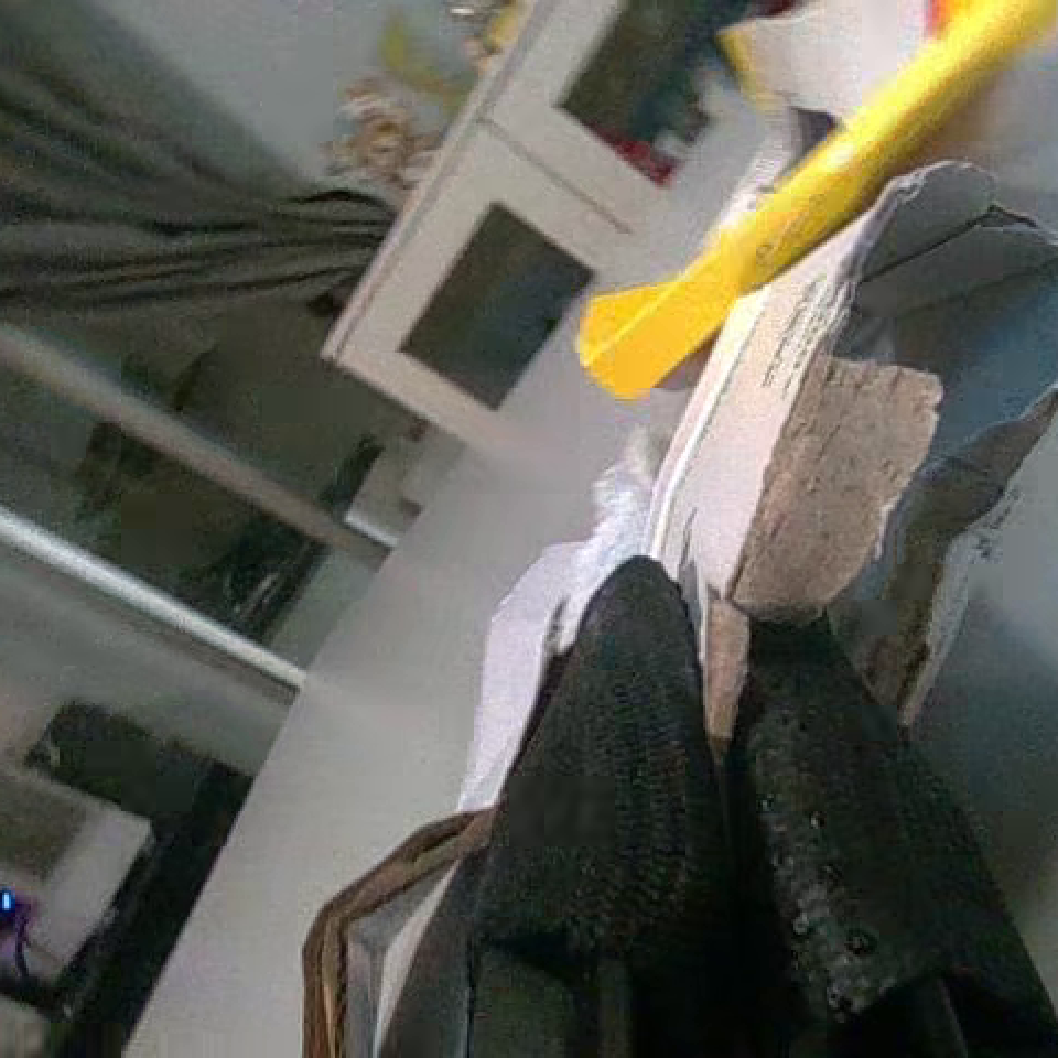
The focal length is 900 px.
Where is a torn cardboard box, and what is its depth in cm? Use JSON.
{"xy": [876, 395], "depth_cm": 6.7}
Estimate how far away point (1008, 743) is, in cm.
10.9
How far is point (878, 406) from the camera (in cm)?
6.7
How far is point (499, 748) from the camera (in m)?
0.235
